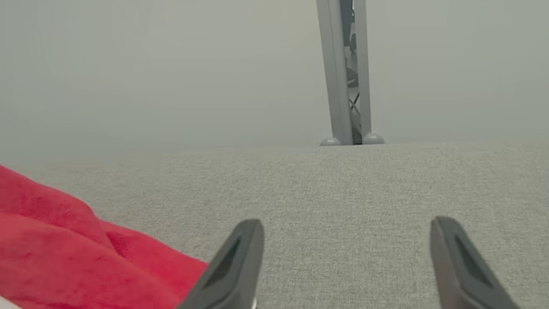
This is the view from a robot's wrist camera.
### How far is pixel (91, 256) from me, looking through this camera?
around 220 mm

### How far is pixel (542, 282) from me, looking through this camera?
around 214 mm

### How far is pixel (176, 99) from me, looking through this camera?
around 770 mm

### How far is pixel (463, 157) from me, looking through this camera?
around 368 mm

### How far is pixel (320, 186) from me, looking through this camera?
around 351 mm

### How far is pixel (199, 154) from me, looking through this camera?
around 468 mm

